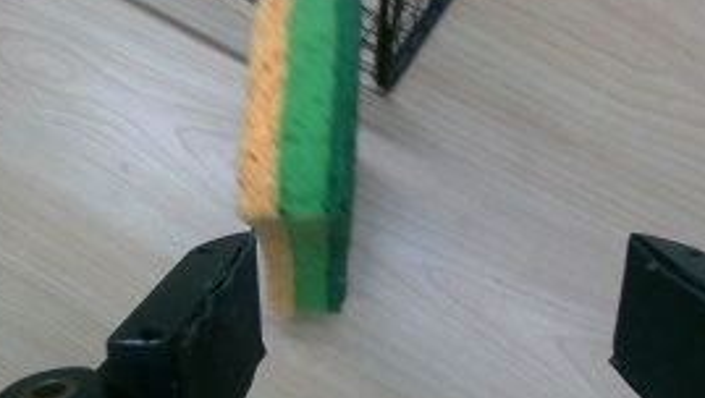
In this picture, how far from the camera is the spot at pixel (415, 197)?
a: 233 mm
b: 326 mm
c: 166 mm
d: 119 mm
a
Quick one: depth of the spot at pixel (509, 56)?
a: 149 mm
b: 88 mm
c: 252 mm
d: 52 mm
c
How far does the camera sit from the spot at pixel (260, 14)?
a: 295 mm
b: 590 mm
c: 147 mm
c
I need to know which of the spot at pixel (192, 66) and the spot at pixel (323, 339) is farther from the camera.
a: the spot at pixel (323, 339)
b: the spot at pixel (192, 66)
b
